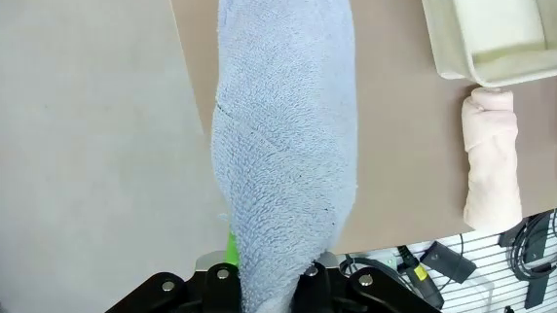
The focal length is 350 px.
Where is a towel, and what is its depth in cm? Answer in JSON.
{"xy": [284, 118], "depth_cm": 13.0}
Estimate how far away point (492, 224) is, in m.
0.448
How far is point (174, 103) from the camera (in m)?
1.468
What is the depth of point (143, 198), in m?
1.666
